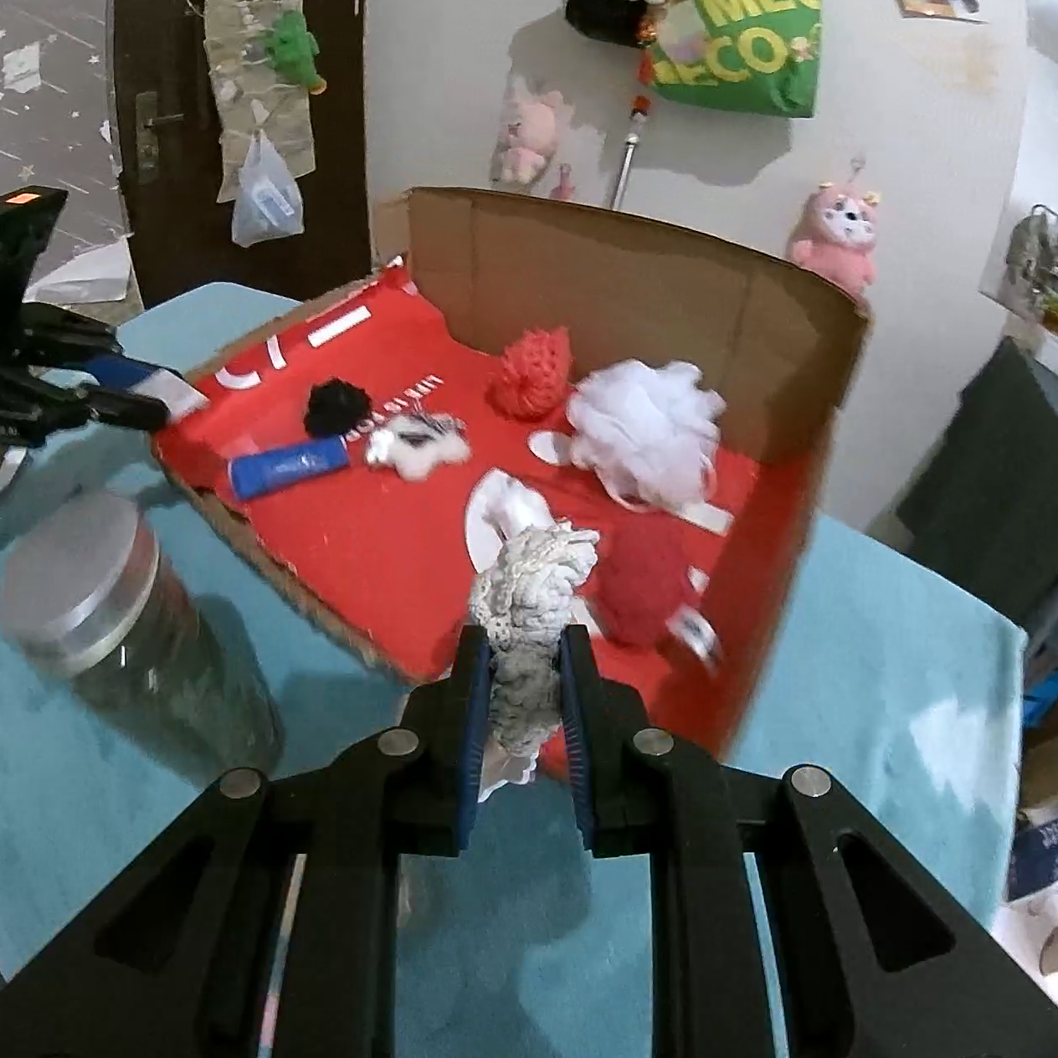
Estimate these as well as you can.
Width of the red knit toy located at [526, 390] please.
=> 0.045 m
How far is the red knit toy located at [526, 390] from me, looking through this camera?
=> 0.327 m
